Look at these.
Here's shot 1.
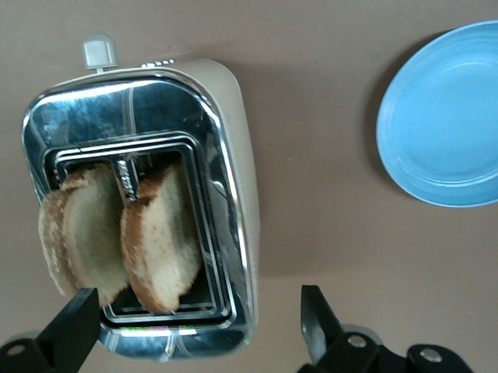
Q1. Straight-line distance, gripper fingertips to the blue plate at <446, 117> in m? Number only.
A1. 0.348

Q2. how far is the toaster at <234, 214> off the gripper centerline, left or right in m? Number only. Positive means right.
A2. 0.018

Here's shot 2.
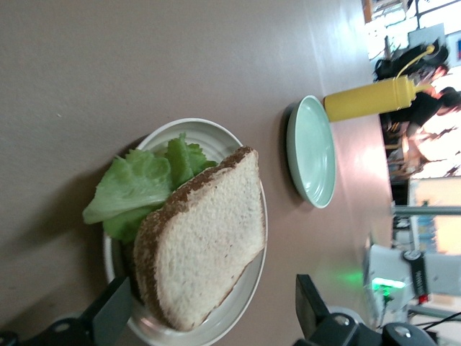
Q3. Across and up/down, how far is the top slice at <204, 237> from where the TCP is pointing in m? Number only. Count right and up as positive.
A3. [-0.010, 0.014]

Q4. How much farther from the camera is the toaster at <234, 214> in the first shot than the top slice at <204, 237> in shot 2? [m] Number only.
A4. 0.045

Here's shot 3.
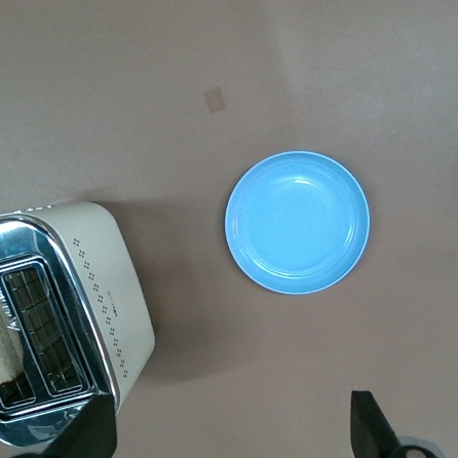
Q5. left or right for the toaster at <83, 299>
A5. left

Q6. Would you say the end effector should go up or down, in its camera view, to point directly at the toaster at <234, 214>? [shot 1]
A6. up

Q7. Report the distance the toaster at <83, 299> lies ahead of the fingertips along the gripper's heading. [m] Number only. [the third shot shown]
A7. 0.238

